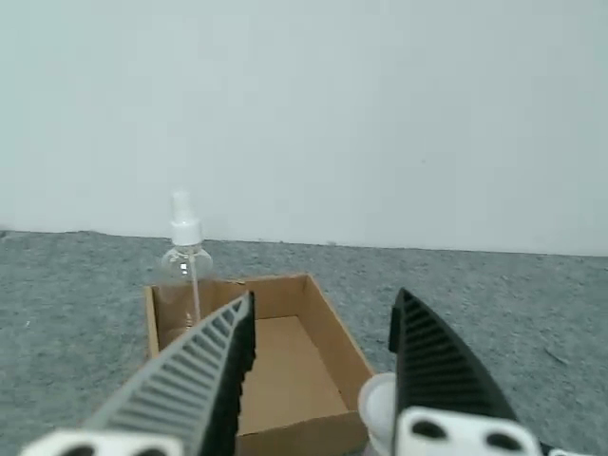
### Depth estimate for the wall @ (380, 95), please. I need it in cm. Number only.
51.4

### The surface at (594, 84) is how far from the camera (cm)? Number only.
54.8

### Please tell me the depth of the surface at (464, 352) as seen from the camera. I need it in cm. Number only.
9.3

